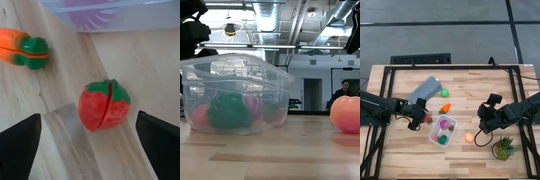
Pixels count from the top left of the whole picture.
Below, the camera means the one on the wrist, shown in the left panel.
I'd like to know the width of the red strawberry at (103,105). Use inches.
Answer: 1.8
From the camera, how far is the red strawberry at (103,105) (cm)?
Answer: 12.7
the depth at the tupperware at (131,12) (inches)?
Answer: 5.0
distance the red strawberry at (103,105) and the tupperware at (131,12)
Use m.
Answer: 0.077
